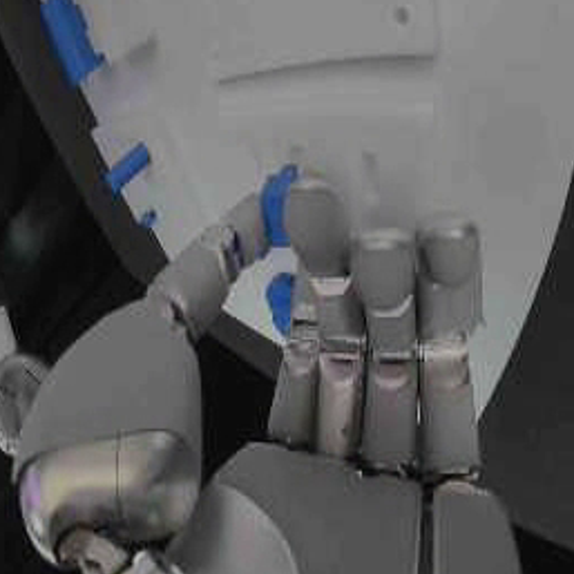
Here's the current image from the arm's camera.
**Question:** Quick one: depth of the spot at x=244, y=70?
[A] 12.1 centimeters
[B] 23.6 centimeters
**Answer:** [A] 12.1 centimeters

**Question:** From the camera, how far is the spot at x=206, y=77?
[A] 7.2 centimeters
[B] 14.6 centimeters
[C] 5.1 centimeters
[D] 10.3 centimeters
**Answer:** [B] 14.6 centimeters

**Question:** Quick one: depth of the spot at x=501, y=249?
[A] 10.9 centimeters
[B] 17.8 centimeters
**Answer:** [A] 10.9 centimeters

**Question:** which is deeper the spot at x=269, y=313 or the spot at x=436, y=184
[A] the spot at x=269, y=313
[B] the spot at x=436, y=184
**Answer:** [A] the spot at x=269, y=313

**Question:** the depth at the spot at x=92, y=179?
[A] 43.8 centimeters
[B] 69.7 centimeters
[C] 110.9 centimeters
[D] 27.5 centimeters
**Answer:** [A] 43.8 centimeters

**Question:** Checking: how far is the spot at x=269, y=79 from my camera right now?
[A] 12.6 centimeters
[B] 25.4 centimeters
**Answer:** [A] 12.6 centimeters

